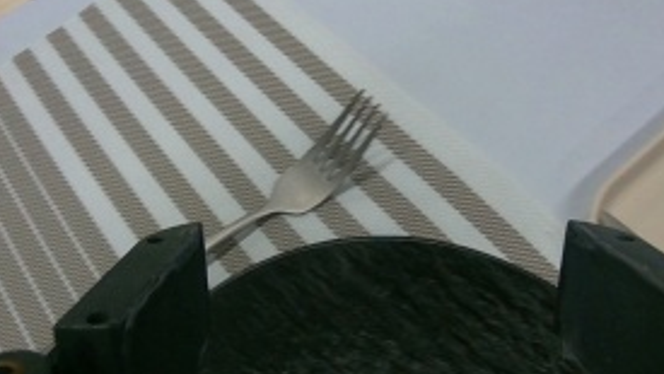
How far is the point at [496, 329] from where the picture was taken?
18.4 cm.
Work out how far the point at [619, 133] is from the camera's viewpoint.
23.1 cm.
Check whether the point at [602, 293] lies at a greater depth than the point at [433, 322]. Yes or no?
No.
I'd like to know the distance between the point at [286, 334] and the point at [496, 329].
7.7 cm.
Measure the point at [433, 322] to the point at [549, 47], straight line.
15.4 cm.
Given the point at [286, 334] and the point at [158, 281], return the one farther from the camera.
The point at [286, 334].
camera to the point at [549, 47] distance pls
25.9 cm.
